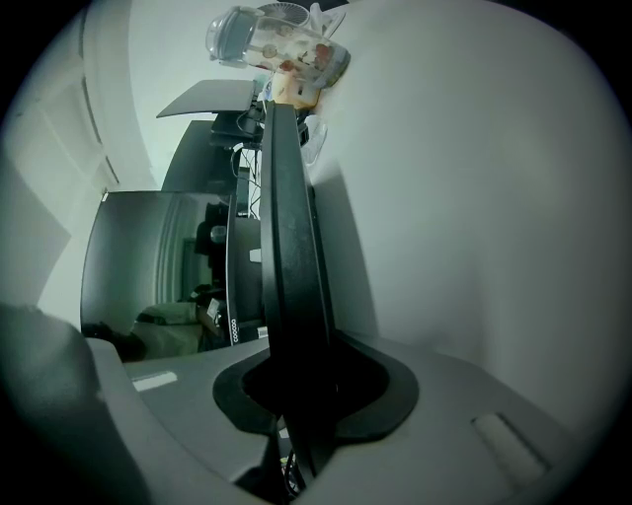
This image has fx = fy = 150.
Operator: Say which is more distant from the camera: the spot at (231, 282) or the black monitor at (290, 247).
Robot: The spot at (231, 282).
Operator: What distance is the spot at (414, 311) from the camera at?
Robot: Somewhere near 8.5 centimeters.
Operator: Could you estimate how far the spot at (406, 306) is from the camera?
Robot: I'd estimate 9.0 centimeters.
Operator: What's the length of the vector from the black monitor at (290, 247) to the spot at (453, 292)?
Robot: They're about 9.7 centimeters apart.
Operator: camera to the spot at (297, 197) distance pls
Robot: The camera is 9.5 centimeters from the spot at (297, 197).
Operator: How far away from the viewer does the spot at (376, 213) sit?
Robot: Around 11.2 centimeters.
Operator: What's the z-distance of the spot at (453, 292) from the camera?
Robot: About 6.5 centimeters from the camera.
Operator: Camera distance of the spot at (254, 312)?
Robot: Somewhere near 35.2 centimeters.
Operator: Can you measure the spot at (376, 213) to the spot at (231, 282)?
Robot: 28.7 centimeters
